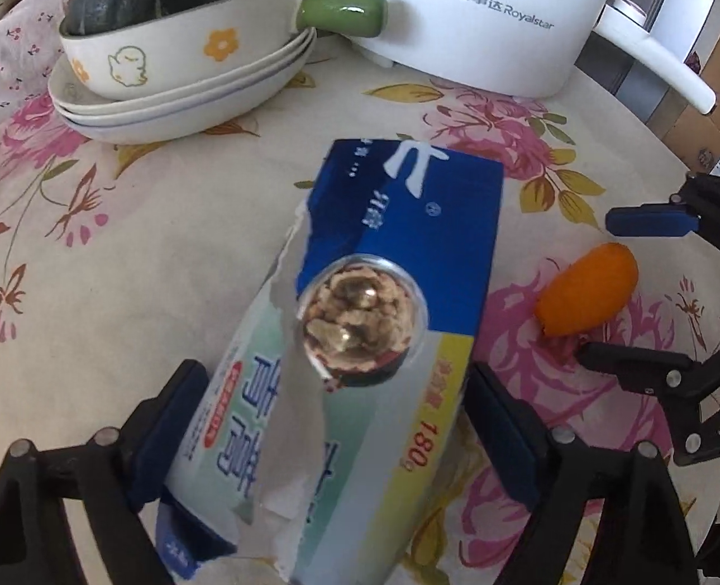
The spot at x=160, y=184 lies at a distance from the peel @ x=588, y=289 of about 20.5 cm.
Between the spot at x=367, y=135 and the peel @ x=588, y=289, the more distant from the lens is the spot at x=367, y=135.
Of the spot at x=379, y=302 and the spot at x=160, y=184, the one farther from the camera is the spot at x=160, y=184.
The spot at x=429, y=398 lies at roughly 7.1 cm from the camera.
